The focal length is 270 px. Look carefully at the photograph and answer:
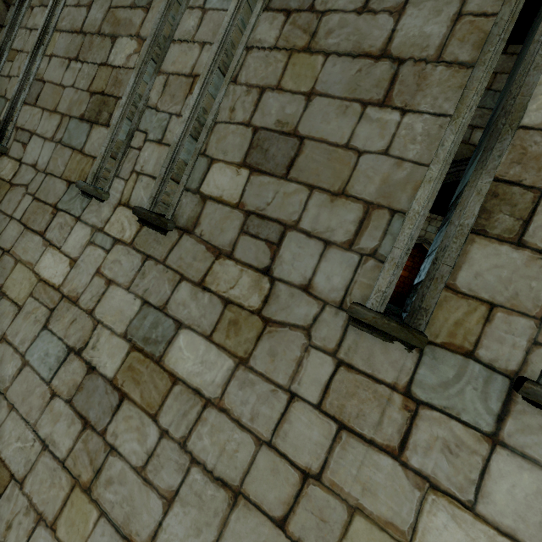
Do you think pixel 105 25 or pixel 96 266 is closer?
pixel 96 266

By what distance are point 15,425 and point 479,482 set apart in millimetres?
3499

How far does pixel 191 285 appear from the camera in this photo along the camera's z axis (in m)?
2.29

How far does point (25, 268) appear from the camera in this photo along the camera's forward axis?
116 inches

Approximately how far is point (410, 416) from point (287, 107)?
7.97 feet

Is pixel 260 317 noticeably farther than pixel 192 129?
No

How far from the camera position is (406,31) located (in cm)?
199

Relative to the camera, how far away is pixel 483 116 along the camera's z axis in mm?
5016

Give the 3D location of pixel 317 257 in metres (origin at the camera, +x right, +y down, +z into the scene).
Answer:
(0.34, -0.10, 2.02)

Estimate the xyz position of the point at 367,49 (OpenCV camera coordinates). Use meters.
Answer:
(0.74, -1.70, 2.08)

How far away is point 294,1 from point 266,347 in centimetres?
297

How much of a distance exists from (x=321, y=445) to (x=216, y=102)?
9.50 feet

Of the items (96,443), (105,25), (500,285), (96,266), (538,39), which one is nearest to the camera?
(500,285)

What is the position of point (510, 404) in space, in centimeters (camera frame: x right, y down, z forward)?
(132, 74, 150)

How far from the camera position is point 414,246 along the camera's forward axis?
16.5m

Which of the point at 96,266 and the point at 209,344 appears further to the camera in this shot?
the point at 96,266

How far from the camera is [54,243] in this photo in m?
2.94

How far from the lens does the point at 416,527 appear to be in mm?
1461

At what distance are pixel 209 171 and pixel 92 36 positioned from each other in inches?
110

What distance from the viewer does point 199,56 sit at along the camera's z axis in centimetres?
271

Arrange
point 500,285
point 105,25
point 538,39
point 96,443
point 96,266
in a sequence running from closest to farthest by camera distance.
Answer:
point 500,285 < point 538,39 < point 96,443 < point 96,266 < point 105,25

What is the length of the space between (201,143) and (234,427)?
2.39 meters

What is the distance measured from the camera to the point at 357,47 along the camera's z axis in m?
2.12
